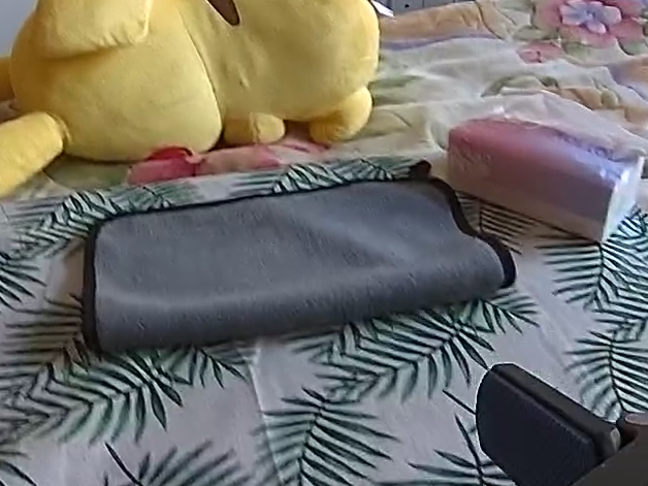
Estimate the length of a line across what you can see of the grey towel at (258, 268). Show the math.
Actual size ≈ 29.1 cm
Opposite edges: (83, 293), (497, 236)
Apparent size = √((497 − 83)² + (293 − 236)²) = 418 px
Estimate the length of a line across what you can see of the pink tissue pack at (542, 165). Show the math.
Actual size ≈ 7.7 cm
Opposite edges: (525, 217), (555, 127)
Apparent size = √((555 − 525)² + (217 − 127)²) = 95 px
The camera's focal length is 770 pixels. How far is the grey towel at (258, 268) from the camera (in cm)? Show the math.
Depth = focal length × actual size / apparent size = 770 × 29.1 / 418 = 53.6 cm
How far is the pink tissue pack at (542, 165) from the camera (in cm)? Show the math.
Depth = focal length × actual size / apparent size = 770 × 7.7 / 95 = 62.4 cm
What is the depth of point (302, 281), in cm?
51.9
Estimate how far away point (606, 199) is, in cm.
54.2
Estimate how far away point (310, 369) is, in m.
0.46
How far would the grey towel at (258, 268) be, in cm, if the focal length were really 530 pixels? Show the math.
Depth = focal length × actual size / apparent size = 530 × 29.1 / 418 = 36.9 cm
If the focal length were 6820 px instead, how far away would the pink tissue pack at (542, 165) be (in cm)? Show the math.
Depth = focal length × actual size / apparent size = 6820 × 7.7 / 95 = 552.8 cm
